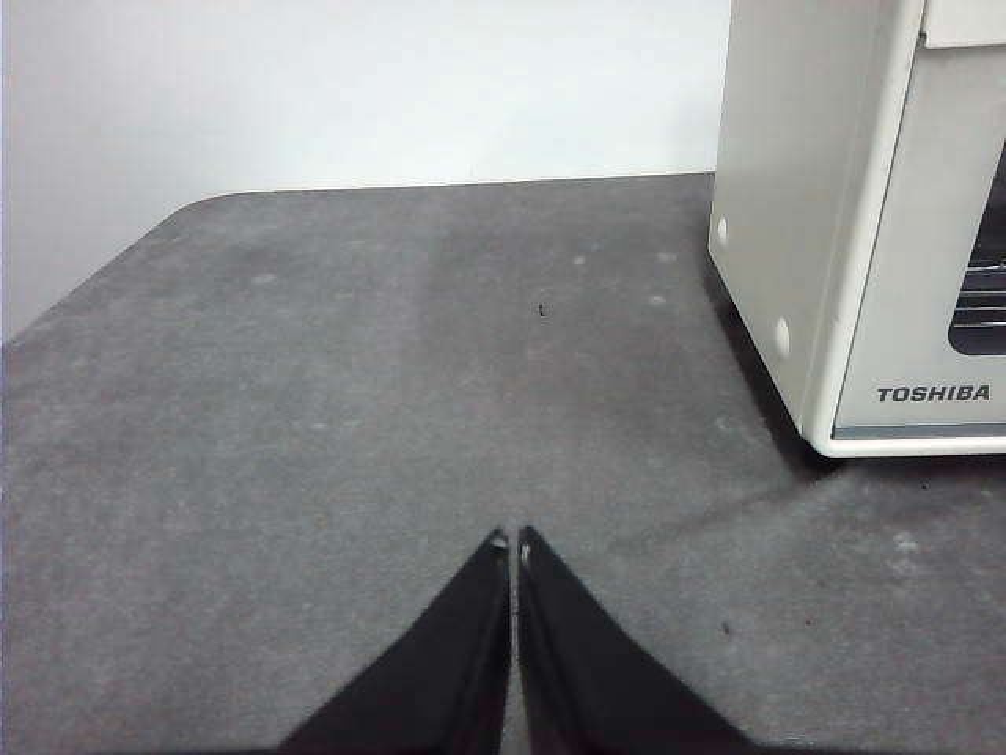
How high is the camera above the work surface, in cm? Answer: 21.2 centimeters
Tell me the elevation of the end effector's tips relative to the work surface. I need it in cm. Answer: 11.8 centimeters
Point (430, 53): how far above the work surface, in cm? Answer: 11.8 centimeters
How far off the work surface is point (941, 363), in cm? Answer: 6.6 centimeters
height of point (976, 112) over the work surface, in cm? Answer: 15.6 centimeters
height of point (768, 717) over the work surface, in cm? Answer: 0.0 centimeters
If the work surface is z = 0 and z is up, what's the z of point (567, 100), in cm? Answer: 7.2 centimeters
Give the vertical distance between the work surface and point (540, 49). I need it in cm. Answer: 11.6 centimeters
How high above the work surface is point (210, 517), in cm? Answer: 0.0 centimeters
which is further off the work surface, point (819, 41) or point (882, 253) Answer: point (819, 41)
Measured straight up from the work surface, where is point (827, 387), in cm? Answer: 5.8 centimeters
